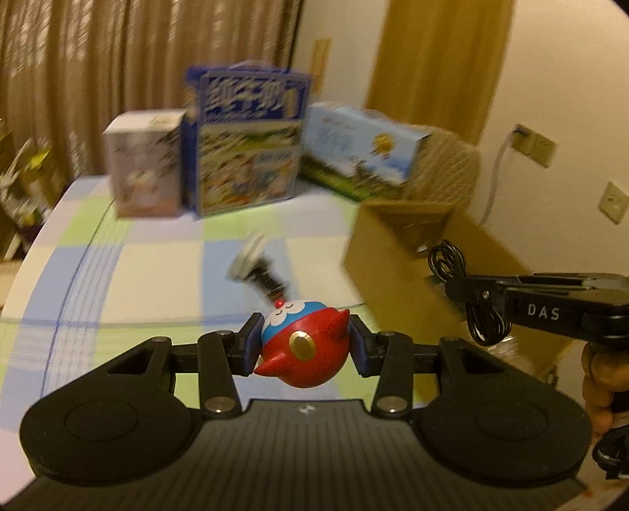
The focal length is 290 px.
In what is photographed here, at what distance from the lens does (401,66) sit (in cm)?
66.4

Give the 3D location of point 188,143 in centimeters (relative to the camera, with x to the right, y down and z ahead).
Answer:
(-21.2, -19.0, 47.4)

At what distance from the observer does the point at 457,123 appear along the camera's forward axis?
83.5 centimetres

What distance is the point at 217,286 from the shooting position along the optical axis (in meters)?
0.42

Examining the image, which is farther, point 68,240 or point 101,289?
point 68,240

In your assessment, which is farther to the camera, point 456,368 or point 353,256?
point 353,256

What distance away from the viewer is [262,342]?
0.426 ft

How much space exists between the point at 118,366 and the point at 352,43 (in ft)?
3.16

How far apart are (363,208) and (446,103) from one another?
0.65 m

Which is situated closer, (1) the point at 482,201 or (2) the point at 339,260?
(2) the point at 339,260

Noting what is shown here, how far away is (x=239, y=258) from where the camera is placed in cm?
40.8

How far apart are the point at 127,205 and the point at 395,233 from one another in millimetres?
496

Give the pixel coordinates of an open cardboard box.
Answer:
[424,252]

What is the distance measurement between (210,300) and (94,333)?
0.18 metres

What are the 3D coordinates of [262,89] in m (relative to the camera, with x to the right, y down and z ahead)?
(-0.078, -0.279, 0.456)

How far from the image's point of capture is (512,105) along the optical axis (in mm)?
733

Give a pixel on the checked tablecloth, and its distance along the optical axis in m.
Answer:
(157, 267), 0.423 m

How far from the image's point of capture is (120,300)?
0.36 meters

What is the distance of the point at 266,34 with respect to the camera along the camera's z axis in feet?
3.69
